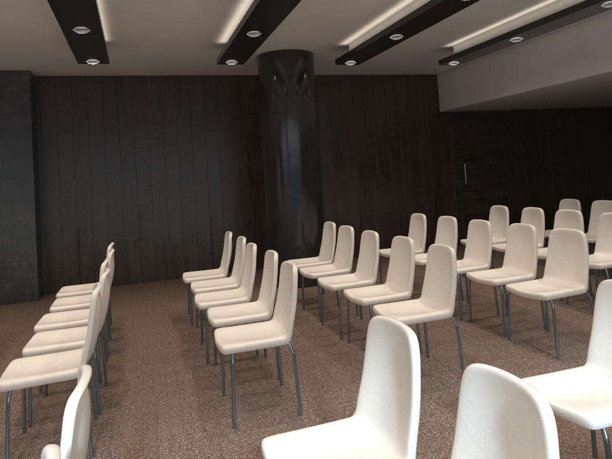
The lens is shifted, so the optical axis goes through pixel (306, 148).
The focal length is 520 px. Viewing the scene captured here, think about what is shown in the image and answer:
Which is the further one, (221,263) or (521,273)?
(221,263)

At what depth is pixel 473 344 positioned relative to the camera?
14.1 ft

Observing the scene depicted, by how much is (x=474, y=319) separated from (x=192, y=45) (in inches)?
174

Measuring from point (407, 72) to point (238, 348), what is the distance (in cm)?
698

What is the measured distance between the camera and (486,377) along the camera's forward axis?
1533mm

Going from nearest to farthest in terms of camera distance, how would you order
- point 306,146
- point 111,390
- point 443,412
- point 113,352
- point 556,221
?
point 443,412 → point 111,390 → point 113,352 → point 556,221 → point 306,146

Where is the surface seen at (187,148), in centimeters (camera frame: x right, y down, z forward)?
(-186, 0, 822)

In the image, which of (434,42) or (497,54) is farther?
(497,54)

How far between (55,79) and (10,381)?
5.76 m

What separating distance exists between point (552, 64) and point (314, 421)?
227 inches

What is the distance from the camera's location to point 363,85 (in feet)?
30.3

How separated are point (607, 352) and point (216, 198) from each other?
21.3 feet

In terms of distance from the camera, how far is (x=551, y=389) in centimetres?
234

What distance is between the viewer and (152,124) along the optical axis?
8080mm

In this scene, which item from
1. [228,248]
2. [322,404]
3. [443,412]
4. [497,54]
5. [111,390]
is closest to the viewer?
[443,412]

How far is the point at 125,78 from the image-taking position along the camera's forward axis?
800 cm

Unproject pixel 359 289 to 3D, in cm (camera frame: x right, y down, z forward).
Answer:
(46, 121, 449)

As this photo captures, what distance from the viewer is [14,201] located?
279 inches

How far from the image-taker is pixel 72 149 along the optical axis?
770cm

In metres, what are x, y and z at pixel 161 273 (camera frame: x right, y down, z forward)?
(-2.20, 1.90, 7.99)

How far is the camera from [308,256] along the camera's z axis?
689cm

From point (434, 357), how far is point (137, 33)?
4.43 meters

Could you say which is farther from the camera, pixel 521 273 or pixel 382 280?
pixel 382 280
